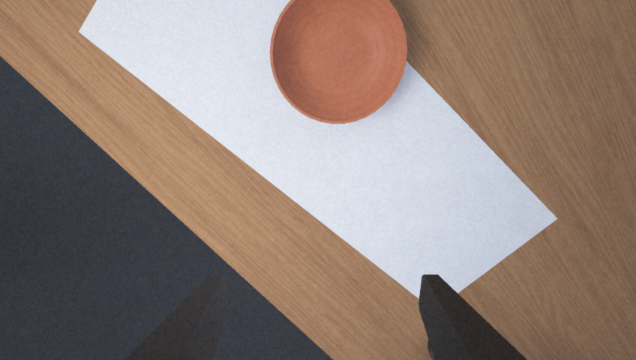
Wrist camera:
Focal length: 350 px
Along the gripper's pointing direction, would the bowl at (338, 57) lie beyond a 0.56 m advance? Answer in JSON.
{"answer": false}
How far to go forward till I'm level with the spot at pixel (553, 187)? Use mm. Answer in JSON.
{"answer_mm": 316}
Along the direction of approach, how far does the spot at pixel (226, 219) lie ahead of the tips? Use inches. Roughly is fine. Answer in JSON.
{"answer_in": 12}
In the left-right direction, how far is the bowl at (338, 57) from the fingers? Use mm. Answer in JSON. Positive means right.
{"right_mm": 20}
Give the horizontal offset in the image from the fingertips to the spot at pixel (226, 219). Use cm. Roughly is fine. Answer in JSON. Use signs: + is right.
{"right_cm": -12}
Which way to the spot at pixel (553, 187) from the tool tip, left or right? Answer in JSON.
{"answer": "right"}
